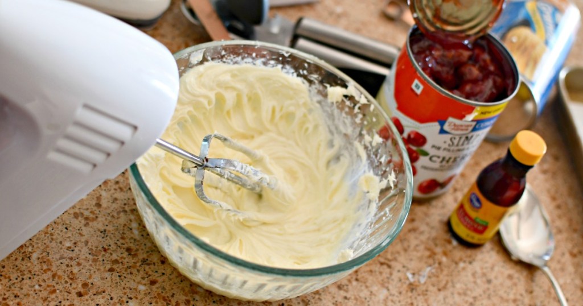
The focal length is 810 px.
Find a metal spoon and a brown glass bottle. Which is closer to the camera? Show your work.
Metal spoon: at (531, 236), depth: about 64.7 cm
Brown glass bottle: at (495, 191), depth: about 58.8 cm
Depths: 58.8 < 64.7
Answer: brown glass bottle
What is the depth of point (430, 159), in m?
0.599
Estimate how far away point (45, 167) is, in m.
0.436
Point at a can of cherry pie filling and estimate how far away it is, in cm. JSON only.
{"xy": [446, 102], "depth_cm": 56.1}
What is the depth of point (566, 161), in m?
0.728
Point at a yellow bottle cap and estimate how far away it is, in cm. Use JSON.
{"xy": [528, 147], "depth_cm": 55.8}
